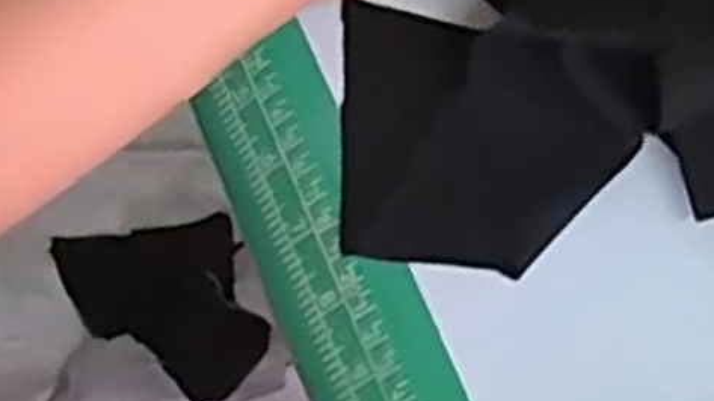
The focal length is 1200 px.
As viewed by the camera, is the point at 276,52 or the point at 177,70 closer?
the point at 177,70

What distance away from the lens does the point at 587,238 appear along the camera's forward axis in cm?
36.3

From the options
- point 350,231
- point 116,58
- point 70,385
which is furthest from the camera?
point 70,385

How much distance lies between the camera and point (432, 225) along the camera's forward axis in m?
0.368

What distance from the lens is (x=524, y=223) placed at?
0.366 m

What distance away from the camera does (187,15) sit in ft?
1.097

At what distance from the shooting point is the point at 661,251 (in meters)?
0.359

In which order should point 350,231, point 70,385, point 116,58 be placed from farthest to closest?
point 70,385, point 350,231, point 116,58

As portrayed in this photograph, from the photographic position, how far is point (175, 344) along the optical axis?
96.7cm

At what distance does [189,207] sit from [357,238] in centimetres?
65.2

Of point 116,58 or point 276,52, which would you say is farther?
point 276,52

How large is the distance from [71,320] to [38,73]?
2.203 ft

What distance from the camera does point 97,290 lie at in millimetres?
976

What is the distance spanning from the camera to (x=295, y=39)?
0.390 m

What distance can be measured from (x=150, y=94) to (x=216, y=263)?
0.643 metres

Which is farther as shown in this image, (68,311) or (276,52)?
(68,311)

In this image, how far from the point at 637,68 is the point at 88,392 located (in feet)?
2.278

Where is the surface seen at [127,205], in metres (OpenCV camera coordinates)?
(-0.192, 0.004, 1.007)

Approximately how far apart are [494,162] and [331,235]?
0.183 ft

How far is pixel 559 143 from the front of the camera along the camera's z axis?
0.370 m

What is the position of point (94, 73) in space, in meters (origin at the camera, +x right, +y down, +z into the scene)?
(-0.073, -0.036, 0.335)

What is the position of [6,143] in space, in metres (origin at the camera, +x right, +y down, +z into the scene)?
(-0.098, -0.016, 0.336)
